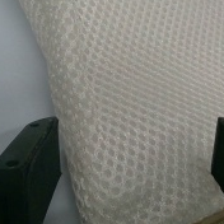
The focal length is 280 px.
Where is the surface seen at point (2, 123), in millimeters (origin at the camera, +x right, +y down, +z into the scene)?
(-46, 5, 114)

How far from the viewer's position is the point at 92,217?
3.54 inches

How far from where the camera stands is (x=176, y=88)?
14.6cm

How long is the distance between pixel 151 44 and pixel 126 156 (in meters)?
0.076

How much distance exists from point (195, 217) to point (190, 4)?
12.7 cm

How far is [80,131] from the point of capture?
98mm

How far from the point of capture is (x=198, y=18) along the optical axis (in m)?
0.168

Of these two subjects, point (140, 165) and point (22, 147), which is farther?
point (140, 165)

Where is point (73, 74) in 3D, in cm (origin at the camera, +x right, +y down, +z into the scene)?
(-1.6, -1.6, 11.7)

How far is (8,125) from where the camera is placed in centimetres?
11.5

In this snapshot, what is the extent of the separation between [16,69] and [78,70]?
0.030 m

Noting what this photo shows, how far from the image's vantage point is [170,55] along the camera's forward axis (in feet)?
0.505

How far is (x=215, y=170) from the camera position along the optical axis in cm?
10.0

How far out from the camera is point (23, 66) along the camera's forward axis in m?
0.127

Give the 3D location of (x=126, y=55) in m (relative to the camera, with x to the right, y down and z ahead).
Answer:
(0.008, -0.030, 0.146)

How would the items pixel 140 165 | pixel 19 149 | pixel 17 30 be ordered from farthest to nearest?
pixel 17 30 → pixel 140 165 → pixel 19 149

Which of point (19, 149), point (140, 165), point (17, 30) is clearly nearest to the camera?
point (19, 149)

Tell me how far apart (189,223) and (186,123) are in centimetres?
4.5

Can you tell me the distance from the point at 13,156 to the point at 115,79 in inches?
3.03

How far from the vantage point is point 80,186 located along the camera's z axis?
0.093 m

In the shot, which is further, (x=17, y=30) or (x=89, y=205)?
(x=17, y=30)

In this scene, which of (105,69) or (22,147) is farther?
(105,69)
